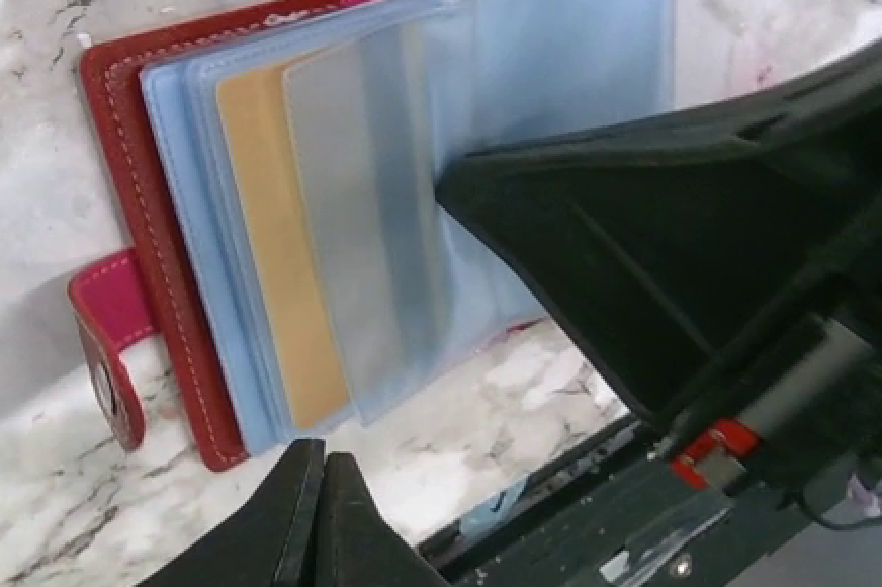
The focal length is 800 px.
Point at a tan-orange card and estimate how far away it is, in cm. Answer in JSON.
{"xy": [253, 114], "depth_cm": 16.2}
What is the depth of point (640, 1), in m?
0.196
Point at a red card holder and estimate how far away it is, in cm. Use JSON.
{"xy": [136, 292], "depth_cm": 17.3}
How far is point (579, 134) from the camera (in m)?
0.183
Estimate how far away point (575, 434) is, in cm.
28.5
